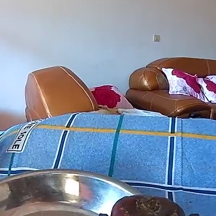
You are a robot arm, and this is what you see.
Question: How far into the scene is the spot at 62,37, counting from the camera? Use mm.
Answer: 2304 mm

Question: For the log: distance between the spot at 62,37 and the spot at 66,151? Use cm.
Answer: 220.9 cm

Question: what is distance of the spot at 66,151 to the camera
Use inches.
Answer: 12.2 in

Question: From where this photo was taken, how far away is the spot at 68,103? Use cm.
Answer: 118.0 cm

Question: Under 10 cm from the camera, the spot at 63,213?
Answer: nope

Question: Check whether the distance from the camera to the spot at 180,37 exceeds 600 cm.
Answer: nope

